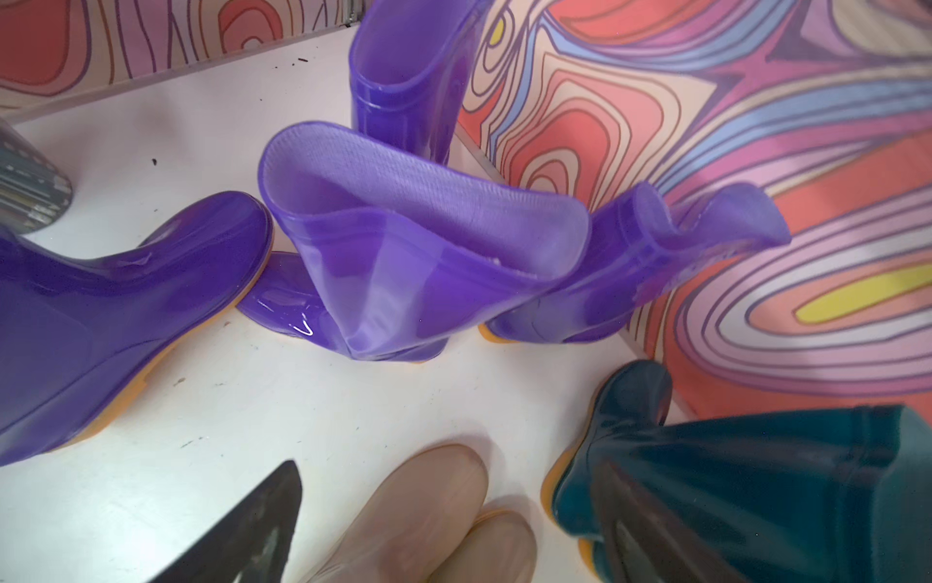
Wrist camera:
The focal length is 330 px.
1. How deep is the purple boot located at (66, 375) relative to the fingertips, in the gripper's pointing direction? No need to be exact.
~9 centimeters
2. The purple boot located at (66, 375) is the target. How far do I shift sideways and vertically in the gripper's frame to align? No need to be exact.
left: 23 centimeters, then down: 4 centimeters
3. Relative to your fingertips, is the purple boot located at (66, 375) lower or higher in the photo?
higher
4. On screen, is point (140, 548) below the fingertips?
yes
